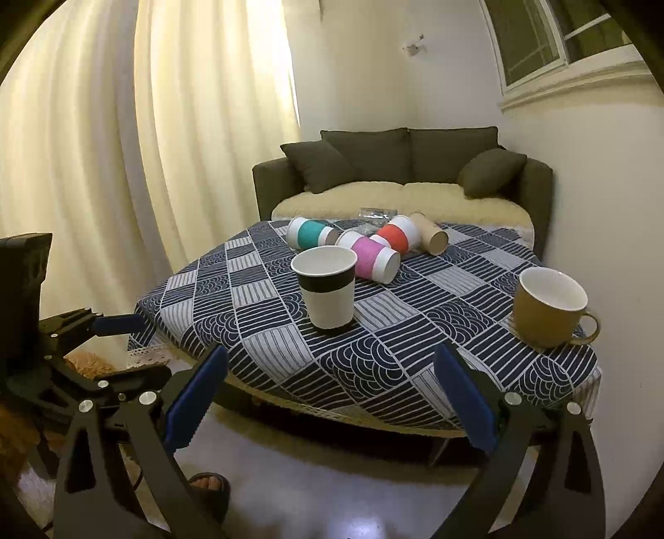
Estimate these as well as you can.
The black-banded white paper cup located at 326,270 less wide than 11 cm?
=> yes
Quick check: how far is the black-banded white paper cup located at 326,270 from the tan mug located at 540,285 in centimeters?
=> 28.0
For the black-banded white paper cup located at 326,270 and the brown paper cup located at 434,238, which is farther from the camera?
=> brown paper cup
Tell me how far into the scene the tan mug located at 540,285 sits, measured from the camera. In centimeters, please.
=> 24.7
How long is it, the black-banded white paper cup located at 326,270 in centimeters?
=> 10.0
